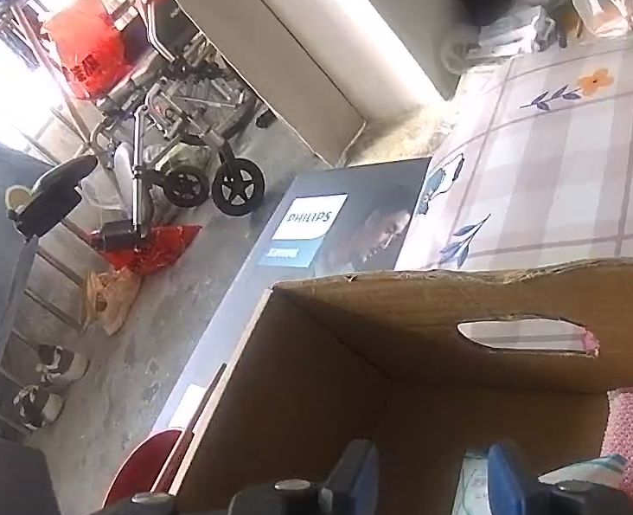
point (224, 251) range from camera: 189 centimeters
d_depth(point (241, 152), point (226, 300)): 127 centimeters
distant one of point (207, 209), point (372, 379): point (207, 209)
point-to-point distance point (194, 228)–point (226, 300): 134 centimeters
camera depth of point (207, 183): 213 centimeters
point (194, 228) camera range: 209 centimeters
